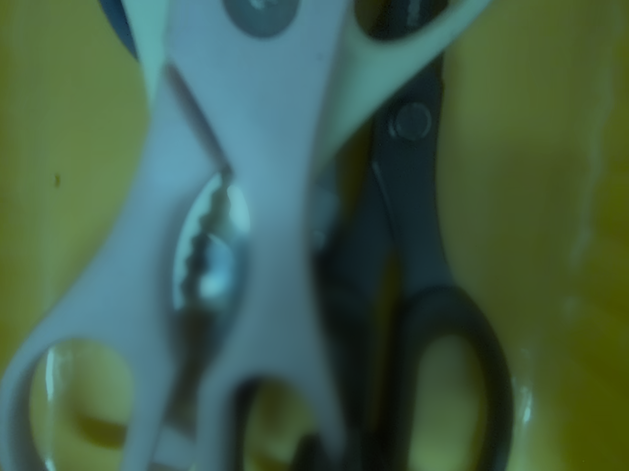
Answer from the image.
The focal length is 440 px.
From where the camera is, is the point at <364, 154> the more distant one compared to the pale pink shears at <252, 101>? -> Yes
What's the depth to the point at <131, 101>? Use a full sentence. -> The camera's distance to the point at <131, 101> comes out to 3.9 inches.
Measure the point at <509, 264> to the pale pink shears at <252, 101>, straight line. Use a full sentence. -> The 3D distance between the point at <509, 264> and the pale pink shears at <252, 101> comes to 3.1 inches.
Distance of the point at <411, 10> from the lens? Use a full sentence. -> From the lens, the point at <411, 10> is about 3.3 inches away.
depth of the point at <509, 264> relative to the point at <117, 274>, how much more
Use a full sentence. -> The distance from the camera to the point at <509, 264> exceeds that to the point at <117, 274> by 1.2 inches.
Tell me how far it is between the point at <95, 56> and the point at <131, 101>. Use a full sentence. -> The segment joining the point at <95, 56> and the point at <131, 101> has a length of 0.5 inches.
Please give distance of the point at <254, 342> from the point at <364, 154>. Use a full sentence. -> Between the point at <254, 342> and the point at <364, 154>, the distance is 1.7 inches.
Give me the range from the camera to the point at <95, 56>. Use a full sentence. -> The point at <95, 56> sits 3.8 inches from the camera.
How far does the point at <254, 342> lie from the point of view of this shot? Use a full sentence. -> The range from the camera to the point at <254, 342> is 3.2 inches.
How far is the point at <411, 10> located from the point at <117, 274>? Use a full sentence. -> In the real scene, the point at <411, 10> and the point at <117, 274> are separated by 2.9 inches, point to point.
